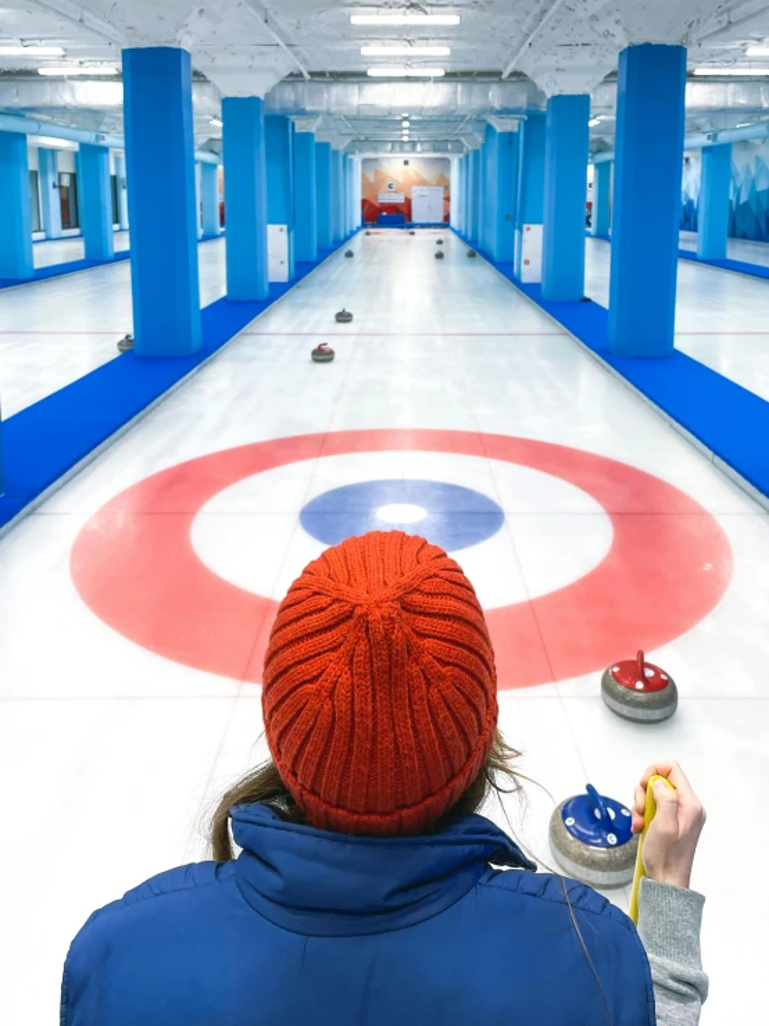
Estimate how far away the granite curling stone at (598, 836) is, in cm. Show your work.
Opposite edges: (593, 786), (593, 887)
Physical size: about 30.8 cm
Apparent size = 887 - 786 = 101 px
Focal length: about 1010 px
Distance = focal length * physical size / apparent size = 1010 * 30.8 / 101 = 308.0 cm
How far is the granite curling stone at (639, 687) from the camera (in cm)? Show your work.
Opposite edges: (600, 691), (677, 691)
Physical size: about 30.1 cm
Apparent size = 677 - 600 = 77 px
Distance = focal length * physical size / apparent size = 1010 * 30.1 / 77 = 394.8 cm
